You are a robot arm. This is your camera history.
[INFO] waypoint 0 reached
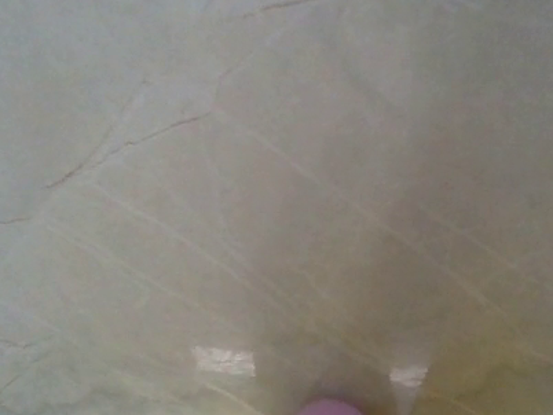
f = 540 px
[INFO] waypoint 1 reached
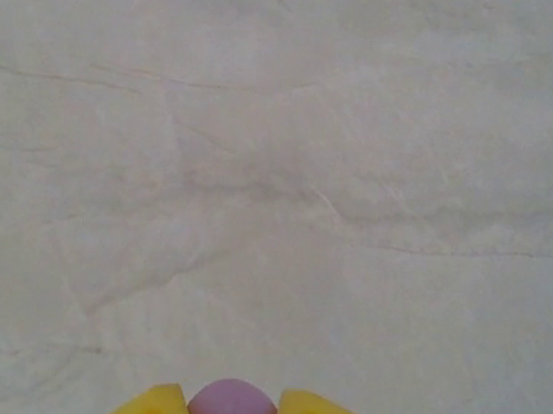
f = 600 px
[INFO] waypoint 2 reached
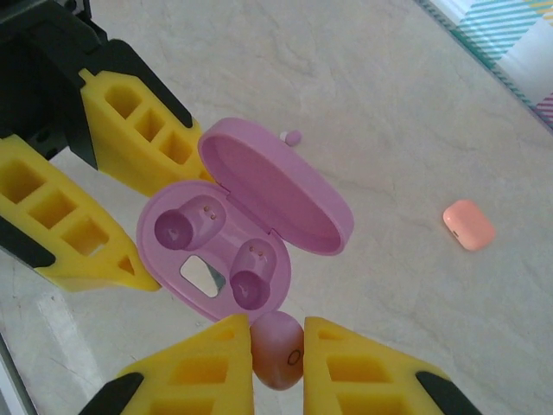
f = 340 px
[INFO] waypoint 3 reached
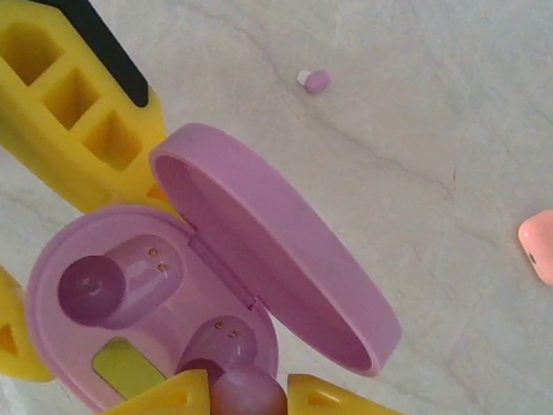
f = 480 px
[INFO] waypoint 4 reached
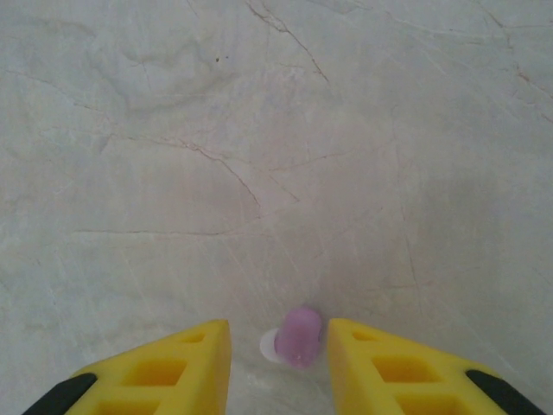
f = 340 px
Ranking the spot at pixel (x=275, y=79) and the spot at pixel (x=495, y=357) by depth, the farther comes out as the spot at pixel (x=275, y=79).
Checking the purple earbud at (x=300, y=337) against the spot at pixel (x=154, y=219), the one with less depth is the purple earbud at (x=300, y=337).
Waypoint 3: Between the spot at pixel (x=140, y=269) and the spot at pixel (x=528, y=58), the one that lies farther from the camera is the spot at pixel (x=528, y=58).
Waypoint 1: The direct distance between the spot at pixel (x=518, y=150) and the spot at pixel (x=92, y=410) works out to 20.6 cm.
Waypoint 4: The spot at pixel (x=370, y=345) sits 7.3 cm from the camera.
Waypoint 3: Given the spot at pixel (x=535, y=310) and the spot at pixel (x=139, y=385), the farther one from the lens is the spot at pixel (x=535, y=310).
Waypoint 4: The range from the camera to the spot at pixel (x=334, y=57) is 12.7 cm.
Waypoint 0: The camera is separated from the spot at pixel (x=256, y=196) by 8.0 cm.
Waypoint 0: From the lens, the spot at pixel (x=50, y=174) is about 9.1 cm away.
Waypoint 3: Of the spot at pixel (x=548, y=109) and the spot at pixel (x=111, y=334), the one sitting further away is the spot at pixel (x=548, y=109).
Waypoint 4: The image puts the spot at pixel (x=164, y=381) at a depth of 7.2 cm.
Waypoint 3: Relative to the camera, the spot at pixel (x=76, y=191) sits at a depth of 11.0 cm.
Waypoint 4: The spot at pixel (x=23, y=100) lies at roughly 21.5 cm from the camera.
